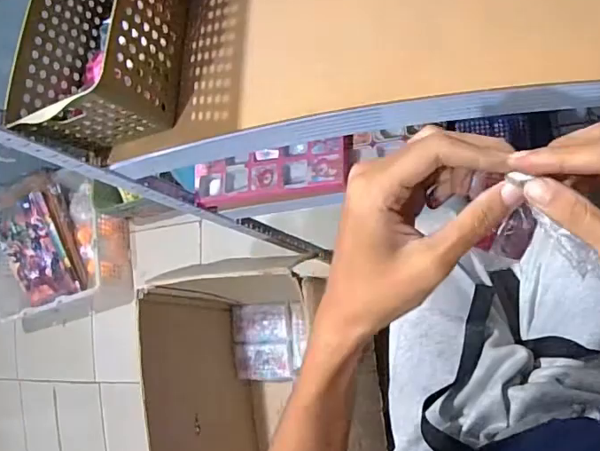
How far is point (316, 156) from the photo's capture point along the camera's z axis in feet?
2.183

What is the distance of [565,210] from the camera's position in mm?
235

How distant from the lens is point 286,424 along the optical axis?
1.090 ft

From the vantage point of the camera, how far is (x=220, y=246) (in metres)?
1.387

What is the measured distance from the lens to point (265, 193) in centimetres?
67.6

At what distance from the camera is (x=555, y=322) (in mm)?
552

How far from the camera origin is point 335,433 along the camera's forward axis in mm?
331

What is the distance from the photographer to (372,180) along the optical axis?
0.257 meters

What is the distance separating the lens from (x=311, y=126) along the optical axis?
482 mm

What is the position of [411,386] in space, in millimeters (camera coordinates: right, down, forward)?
(118, 175, 570)
